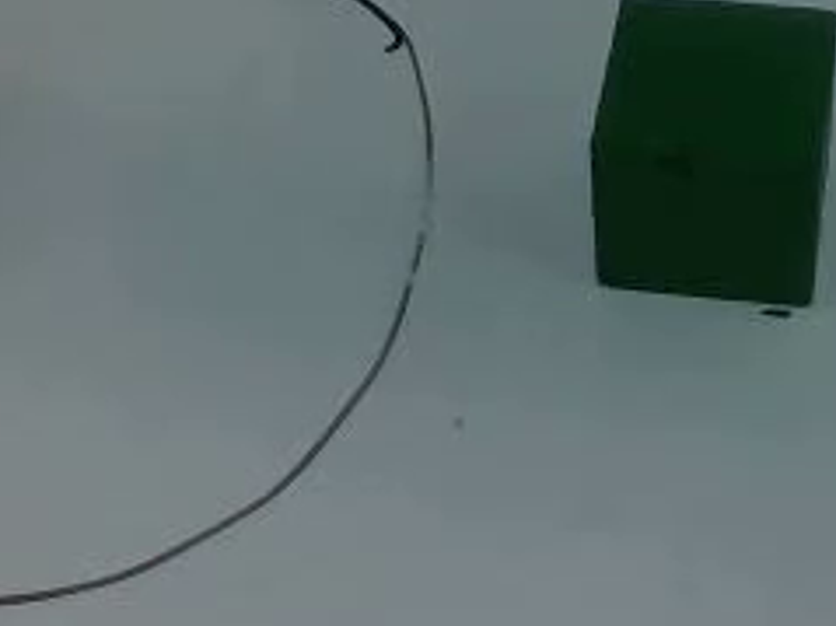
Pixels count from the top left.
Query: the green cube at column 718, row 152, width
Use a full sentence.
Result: Edge to edge, the green cube at column 718, row 152 spans 2.0 in.
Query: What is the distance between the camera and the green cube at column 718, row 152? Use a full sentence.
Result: Seen from the camera, the green cube at column 718, row 152 lies at a depth of 17.7 in.
